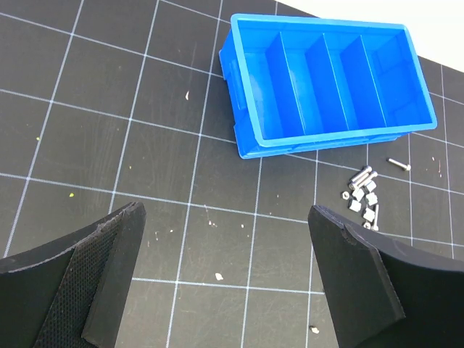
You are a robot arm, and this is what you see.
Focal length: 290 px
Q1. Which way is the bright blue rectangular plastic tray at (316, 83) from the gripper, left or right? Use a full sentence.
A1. The side of the gripper that the bright blue rectangular plastic tray at (316, 83) is on is the right.

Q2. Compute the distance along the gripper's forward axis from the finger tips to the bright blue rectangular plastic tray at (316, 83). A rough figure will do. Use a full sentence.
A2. Counting only the direction the gripper points, the bright blue rectangular plastic tray at (316, 83) is ahead of the jaw tips by 37cm.

